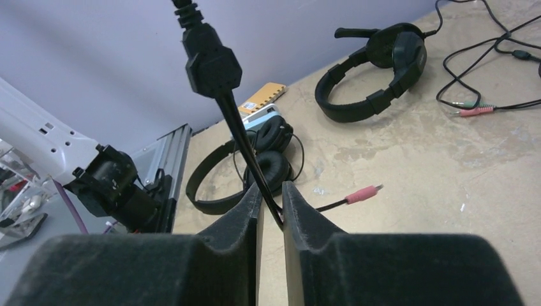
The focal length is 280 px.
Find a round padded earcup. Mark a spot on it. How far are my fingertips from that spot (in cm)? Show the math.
Where the fingertips would meet: at (272, 185), depth ≈ 15.0 cm
Round padded earcup: at (273, 139), depth ≈ 41.5 cm
Ahead = object depth - fingertip depth = 41.5 - 15.0 = 26.5 cm
Right of the fingertips ≈ -0.2 cm
Down from the fingertips ≈ -4.2 cm
Distance = √(ahead² + right² + down²) = √(26.5² + (-0.2)² + (-4.2)²) = 26.8 cm
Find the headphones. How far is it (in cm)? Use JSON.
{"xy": [395, 49], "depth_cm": 39.6}
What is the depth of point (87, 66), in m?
0.605
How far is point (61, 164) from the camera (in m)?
0.368
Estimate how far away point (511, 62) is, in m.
0.372
